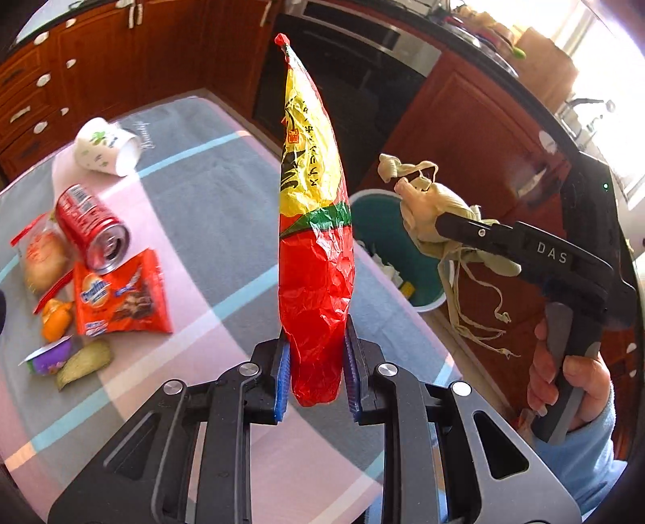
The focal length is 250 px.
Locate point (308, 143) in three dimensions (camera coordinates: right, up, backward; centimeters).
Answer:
(-0.3, 4.9, -9.5)

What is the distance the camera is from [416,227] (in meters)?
0.178

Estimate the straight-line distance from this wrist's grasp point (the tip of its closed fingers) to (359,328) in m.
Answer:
0.123

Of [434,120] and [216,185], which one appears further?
[434,120]

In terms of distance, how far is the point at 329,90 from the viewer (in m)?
0.644

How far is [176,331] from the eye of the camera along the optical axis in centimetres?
18.8

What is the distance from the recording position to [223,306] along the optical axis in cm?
21.3

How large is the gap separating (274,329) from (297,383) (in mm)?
121

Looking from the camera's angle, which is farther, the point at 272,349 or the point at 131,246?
the point at 131,246

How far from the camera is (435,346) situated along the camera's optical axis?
257 millimetres

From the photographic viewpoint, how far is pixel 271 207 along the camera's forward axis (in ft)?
0.913

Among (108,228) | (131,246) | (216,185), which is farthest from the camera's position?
(216,185)

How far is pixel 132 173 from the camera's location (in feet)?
0.796

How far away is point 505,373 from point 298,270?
3.444 feet

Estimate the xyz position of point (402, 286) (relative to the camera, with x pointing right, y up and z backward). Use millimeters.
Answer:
(175, -51, -482)

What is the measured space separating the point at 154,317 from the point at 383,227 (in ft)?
1.480

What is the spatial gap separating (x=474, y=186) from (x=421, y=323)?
448 mm

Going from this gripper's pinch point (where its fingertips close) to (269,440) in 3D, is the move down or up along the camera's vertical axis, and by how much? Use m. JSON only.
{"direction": "down", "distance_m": 0.116}

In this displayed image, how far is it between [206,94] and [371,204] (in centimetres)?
130.4

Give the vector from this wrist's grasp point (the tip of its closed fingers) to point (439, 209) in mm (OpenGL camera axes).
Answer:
(92, 73, -34)

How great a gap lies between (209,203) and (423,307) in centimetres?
32.9

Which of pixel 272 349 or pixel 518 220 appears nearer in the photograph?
pixel 272 349

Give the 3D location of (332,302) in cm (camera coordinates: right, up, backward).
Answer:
(0.6, -1.6, -9.7)

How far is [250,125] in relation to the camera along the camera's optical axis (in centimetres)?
101.2

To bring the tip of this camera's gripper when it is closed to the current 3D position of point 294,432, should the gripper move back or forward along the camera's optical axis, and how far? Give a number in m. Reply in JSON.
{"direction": "forward", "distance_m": 0.047}

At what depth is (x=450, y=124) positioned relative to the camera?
1.528 feet

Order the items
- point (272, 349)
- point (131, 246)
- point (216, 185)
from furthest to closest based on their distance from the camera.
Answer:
point (216, 185), point (131, 246), point (272, 349)
